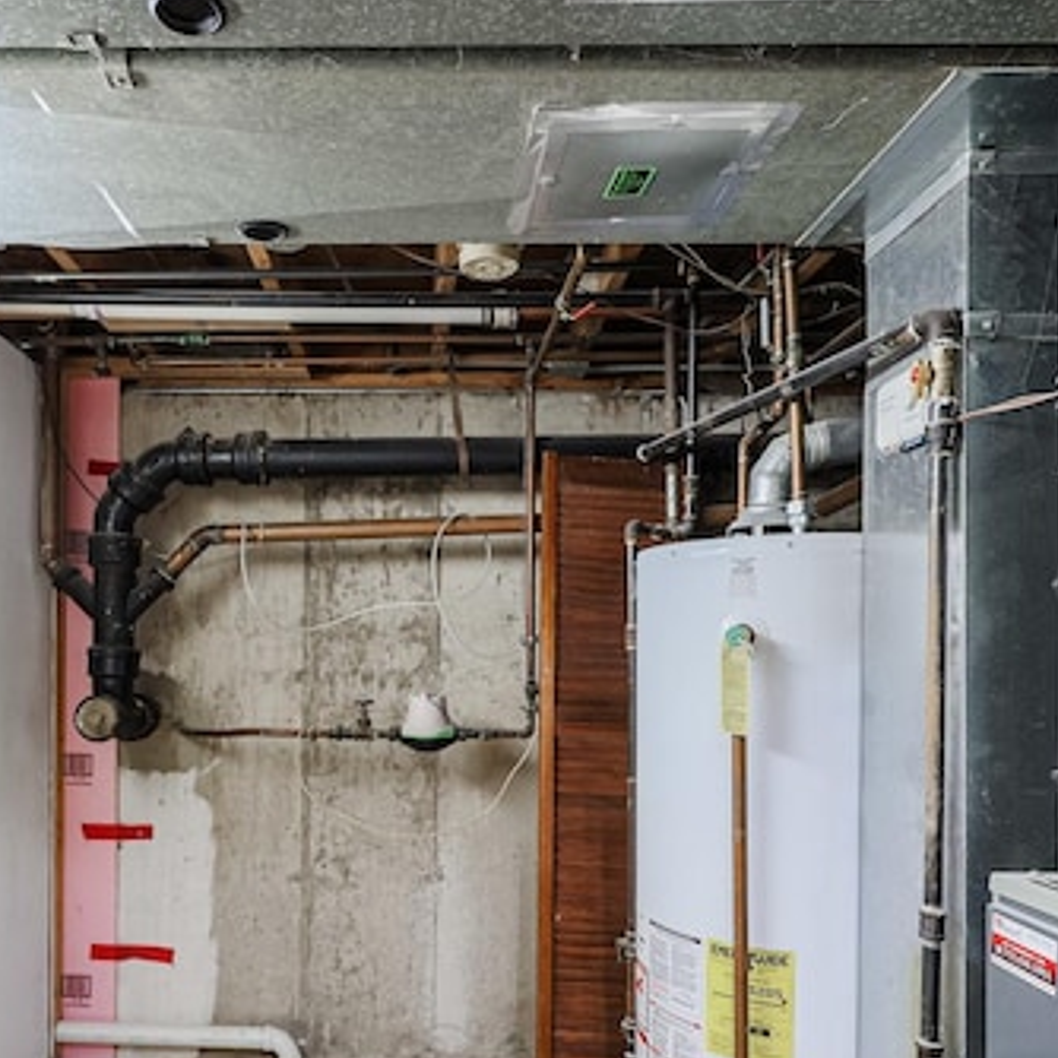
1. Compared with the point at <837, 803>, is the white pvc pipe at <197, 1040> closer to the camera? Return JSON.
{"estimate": false}
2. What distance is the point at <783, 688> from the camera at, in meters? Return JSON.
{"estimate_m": 1.91}
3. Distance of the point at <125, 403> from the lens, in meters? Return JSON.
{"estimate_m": 3.54}
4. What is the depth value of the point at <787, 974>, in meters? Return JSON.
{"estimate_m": 1.91}
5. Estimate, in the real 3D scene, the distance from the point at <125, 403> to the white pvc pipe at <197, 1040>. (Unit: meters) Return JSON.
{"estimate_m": 2.19}
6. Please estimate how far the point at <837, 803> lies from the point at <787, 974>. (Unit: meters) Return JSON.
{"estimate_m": 0.33}
